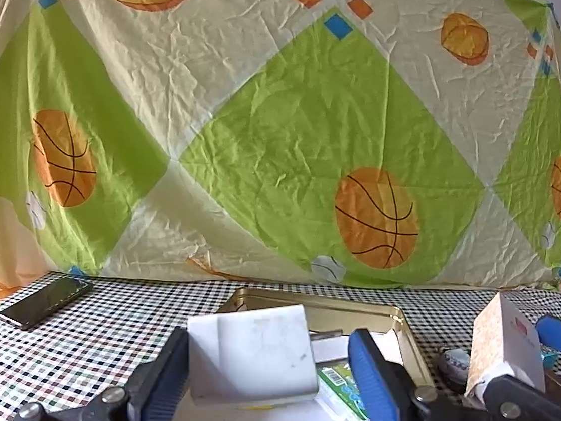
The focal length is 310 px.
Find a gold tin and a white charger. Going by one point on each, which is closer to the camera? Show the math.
Gold tin: at (399, 329), depth ≈ 30.7 cm
White charger: at (254, 356), depth ≈ 10.7 cm
Depths: 10.7 < 30.7
Closer to the camera: white charger
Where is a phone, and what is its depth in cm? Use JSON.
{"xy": [44, 303], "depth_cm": 34.5}
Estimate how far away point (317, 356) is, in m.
0.111
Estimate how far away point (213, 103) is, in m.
0.392
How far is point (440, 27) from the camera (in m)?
0.376
